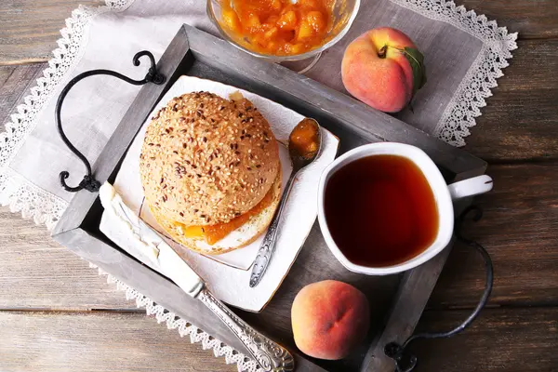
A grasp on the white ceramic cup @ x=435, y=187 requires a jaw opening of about 9 cm.
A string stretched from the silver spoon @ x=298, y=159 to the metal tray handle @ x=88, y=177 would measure 16 cm.
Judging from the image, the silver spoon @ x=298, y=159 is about 13 cm long.
